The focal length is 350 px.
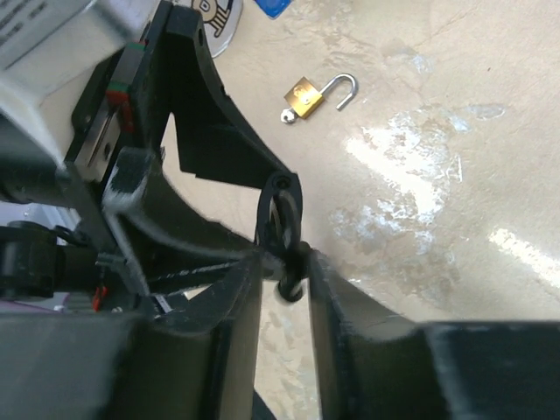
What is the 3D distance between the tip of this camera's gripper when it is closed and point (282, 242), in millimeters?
36

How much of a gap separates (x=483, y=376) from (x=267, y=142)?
37.5cm

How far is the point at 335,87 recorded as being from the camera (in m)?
0.358

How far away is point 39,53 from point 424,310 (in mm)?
282

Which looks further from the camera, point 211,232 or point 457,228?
point 457,228

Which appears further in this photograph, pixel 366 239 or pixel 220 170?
pixel 366 239

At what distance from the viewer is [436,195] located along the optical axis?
28.6 centimetres

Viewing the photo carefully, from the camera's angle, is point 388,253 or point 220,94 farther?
point 388,253

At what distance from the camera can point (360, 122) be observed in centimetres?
33.5

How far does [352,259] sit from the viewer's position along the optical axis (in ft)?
1.029

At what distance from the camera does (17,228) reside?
15.16 inches

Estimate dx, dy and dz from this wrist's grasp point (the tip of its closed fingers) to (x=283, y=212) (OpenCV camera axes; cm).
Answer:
(-0.1, -2.0, 4.1)

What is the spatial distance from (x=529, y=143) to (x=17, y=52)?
0.305 m

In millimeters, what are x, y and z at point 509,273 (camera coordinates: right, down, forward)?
(163, 42, 249)

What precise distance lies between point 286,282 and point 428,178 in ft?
0.548

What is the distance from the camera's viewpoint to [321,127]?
0.357 meters

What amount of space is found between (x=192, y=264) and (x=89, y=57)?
0.367 feet

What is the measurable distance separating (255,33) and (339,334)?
451 millimetres

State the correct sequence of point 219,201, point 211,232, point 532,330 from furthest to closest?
point 219,201 → point 211,232 → point 532,330

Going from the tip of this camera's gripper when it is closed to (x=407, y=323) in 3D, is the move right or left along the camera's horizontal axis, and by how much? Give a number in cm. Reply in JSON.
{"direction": "right", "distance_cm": 2.7}

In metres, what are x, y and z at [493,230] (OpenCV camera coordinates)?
(0.157, 0.012, 0.260)

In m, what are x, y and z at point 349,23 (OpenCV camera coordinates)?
(0.067, -0.204, 0.363)

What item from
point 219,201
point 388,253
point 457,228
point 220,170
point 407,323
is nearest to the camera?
point 407,323

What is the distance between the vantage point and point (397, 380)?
41mm

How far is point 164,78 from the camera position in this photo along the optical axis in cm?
15.1

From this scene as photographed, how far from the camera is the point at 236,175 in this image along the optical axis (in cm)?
21.6

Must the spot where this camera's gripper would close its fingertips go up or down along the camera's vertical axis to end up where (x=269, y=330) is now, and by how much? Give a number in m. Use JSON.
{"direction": "down", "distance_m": 0.097}
